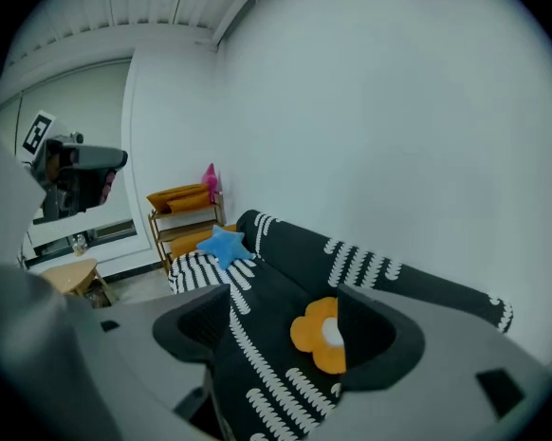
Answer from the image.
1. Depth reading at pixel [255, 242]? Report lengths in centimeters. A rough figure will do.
100
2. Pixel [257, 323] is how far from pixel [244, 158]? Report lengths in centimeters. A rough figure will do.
111
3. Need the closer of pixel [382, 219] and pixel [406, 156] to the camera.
pixel [406, 156]
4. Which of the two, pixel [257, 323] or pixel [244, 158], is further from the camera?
pixel [244, 158]
